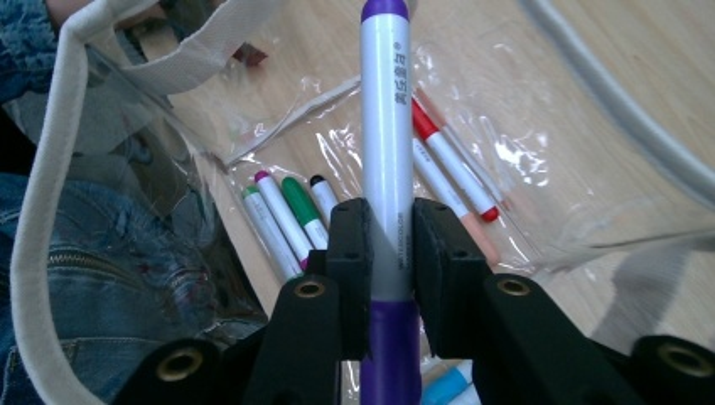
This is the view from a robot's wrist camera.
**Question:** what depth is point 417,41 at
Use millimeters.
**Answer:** 365 mm.

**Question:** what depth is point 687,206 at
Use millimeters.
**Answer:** 311 mm.

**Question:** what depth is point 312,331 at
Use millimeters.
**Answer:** 60 mm.

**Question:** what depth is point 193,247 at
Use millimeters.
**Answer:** 338 mm.

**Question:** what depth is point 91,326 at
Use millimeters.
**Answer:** 247 mm.

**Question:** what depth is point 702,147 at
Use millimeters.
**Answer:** 324 mm.

